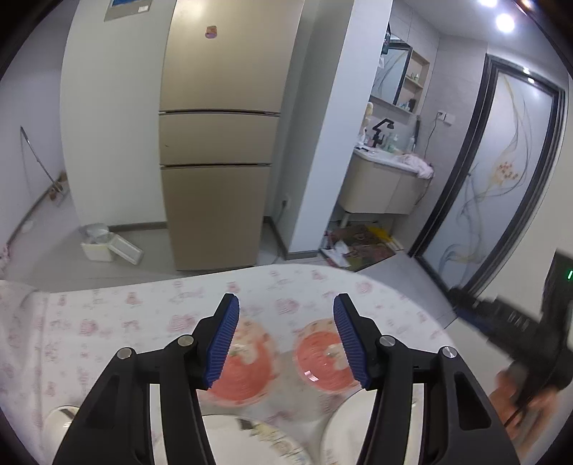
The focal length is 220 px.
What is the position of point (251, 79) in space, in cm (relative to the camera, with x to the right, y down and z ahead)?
(-13.6, -63.8, 68.8)

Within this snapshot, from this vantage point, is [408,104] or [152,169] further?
[408,104]

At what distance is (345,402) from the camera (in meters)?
0.236

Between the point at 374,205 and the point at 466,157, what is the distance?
0.927 m

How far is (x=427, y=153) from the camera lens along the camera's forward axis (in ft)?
4.997

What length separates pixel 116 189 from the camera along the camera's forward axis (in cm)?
119.3

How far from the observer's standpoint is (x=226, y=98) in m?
0.713

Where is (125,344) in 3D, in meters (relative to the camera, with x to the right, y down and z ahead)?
(-0.262, 0.169, 0.257)

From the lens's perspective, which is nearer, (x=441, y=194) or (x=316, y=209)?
(x=316, y=209)

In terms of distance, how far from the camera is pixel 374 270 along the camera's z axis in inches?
64.24

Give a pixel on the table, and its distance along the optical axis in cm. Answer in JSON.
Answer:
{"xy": [107, 322], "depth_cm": 27.3}

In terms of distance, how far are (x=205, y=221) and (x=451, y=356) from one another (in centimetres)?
111.8

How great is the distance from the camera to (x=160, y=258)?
1.307 m

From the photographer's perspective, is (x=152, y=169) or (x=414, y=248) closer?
(x=152, y=169)

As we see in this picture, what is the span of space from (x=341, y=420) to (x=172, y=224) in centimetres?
106.9

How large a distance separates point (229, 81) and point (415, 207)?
5.901 ft

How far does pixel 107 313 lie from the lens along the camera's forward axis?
0.285 meters

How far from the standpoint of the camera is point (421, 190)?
4.945 ft
